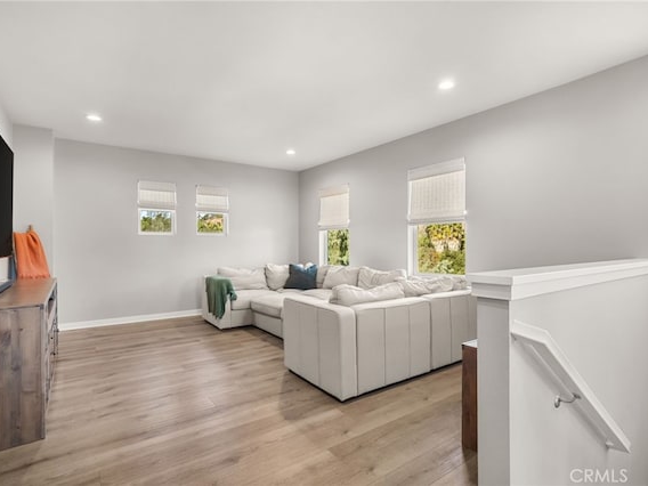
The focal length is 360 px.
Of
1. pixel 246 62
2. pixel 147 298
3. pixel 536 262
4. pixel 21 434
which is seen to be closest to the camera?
pixel 21 434

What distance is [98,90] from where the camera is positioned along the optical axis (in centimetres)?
339

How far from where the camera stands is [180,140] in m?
5.05

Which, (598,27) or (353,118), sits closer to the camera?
(598,27)

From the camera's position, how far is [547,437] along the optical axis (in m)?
1.49

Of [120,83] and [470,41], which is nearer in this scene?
[470,41]

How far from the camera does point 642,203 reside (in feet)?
9.21

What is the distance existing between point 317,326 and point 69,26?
277cm

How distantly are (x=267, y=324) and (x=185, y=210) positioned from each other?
246 centimetres

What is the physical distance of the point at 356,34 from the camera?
2.48 meters

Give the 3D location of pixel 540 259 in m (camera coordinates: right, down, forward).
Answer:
(2.08, 0.16, 3.47)

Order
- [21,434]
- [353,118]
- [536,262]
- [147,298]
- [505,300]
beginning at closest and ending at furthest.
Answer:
[505,300] < [21,434] < [536,262] < [353,118] < [147,298]

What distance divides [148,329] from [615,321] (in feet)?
17.1

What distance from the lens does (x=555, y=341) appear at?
1.54 meters

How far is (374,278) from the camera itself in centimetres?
484

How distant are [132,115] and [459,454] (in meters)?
4.43

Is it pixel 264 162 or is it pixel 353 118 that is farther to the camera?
pixel 264 162

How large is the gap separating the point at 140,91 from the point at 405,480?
3764 mm

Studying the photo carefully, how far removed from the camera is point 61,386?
3107 mm

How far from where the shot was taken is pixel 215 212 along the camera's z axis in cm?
622

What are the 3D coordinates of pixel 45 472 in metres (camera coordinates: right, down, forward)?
(-1.52, 1.25, 1.95)

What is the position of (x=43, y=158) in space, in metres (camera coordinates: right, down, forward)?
(-3.47, -1.05, 4.45)

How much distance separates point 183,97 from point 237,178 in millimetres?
2917
